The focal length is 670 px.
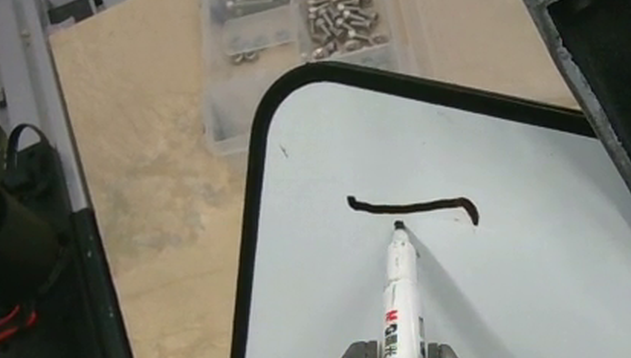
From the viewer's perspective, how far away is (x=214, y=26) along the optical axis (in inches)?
21.24

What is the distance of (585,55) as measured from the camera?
5.34 inches

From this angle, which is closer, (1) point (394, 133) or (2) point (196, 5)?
(1) point (394, 133)

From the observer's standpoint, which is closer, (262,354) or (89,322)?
(262,354)

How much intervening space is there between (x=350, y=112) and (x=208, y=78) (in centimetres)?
34.1

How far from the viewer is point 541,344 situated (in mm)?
164

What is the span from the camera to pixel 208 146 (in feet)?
1.575

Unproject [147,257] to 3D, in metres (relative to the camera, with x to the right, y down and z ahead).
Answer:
(-0.108, 0.053, 0.451)

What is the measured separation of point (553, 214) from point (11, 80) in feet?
1.713

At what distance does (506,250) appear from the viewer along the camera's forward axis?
0.168 m

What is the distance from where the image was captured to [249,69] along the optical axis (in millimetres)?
503

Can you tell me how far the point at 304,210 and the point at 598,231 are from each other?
3.23 inches

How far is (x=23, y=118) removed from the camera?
55.2cm

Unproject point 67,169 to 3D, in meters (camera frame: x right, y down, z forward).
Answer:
(-0.174, -0.005, 0.507)

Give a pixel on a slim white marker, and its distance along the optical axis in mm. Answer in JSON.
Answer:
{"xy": [402, 306], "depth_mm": 149}

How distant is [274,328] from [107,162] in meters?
0.340

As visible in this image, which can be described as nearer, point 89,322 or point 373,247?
point 373,247

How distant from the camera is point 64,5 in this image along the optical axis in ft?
2.172
